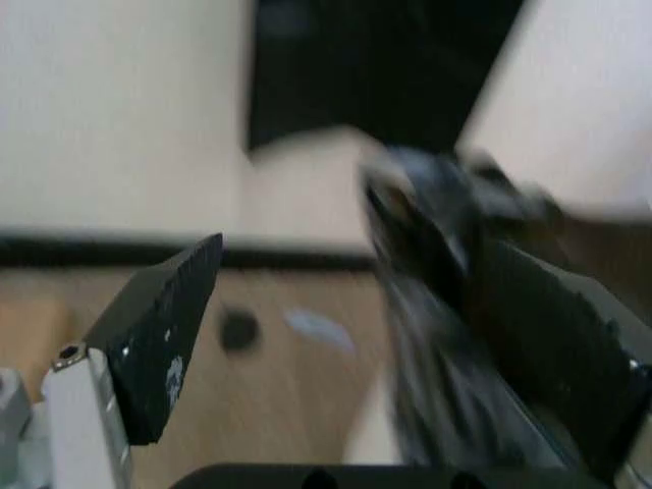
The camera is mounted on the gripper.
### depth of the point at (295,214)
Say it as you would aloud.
Sixty centimetres

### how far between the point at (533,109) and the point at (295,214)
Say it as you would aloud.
Forty-seven centimetres

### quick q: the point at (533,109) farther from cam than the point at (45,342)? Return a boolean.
True

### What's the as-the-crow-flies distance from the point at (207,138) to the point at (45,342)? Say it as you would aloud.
Twenty-eight centimetres

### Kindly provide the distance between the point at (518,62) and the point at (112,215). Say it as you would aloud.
Sixty-eight centimetres

